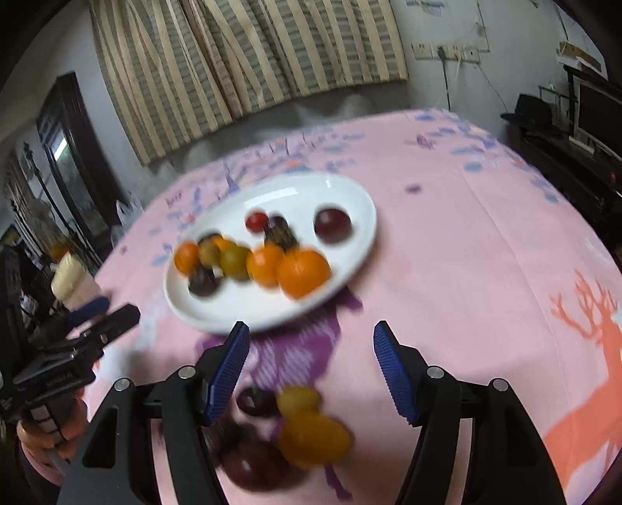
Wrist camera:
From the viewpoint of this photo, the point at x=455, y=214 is 23 centimeters away.
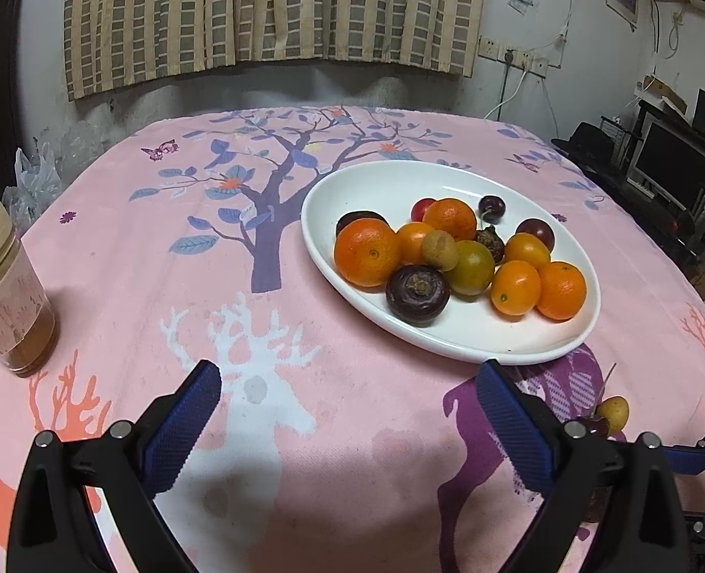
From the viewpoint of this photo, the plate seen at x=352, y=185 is 29 centimeters away.
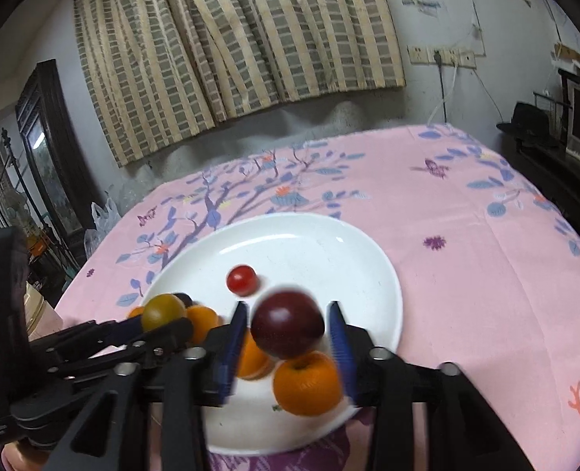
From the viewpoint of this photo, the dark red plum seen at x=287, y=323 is 10 centimeters away.
